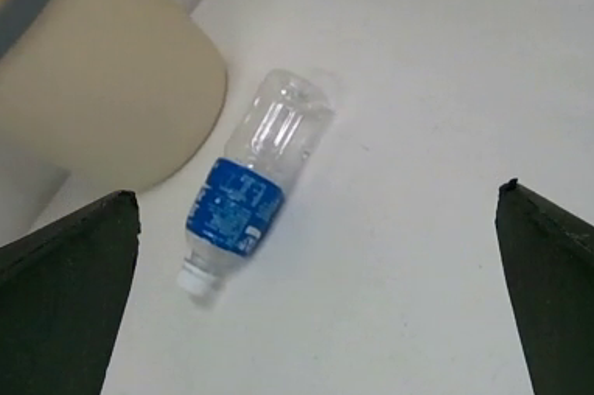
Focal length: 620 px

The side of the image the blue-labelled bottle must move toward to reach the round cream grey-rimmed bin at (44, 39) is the left.
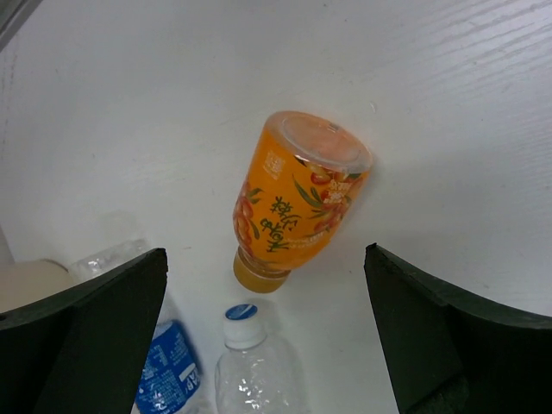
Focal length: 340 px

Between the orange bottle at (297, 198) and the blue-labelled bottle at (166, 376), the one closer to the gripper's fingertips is the orange bottle.
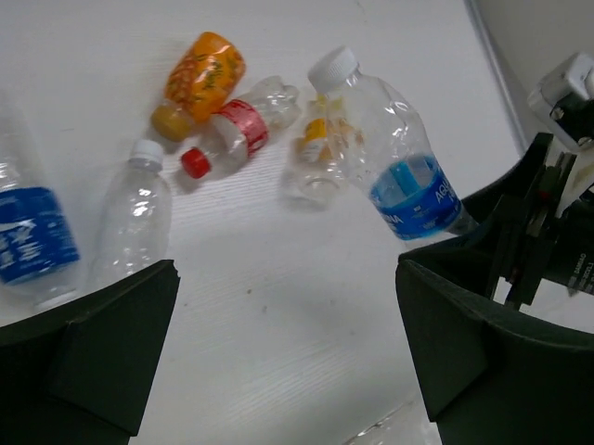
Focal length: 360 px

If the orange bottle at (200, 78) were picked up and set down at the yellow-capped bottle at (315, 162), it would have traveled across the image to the right.
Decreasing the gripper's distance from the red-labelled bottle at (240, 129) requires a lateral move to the left.
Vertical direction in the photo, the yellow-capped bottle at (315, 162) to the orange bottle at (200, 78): up.
